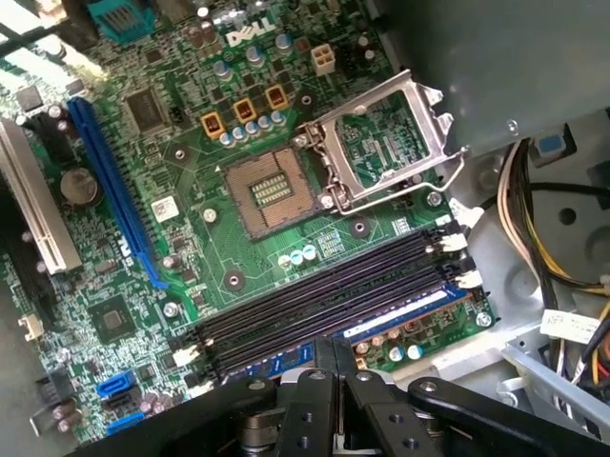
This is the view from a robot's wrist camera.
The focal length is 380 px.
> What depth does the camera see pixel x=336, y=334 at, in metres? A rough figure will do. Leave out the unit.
0.19
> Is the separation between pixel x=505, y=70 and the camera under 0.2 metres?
Yes
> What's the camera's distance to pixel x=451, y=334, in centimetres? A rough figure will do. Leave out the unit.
21
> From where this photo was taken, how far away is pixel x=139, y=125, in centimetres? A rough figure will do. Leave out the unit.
20
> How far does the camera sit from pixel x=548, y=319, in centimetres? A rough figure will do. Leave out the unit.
18
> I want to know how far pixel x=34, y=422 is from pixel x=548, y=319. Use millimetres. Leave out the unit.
267
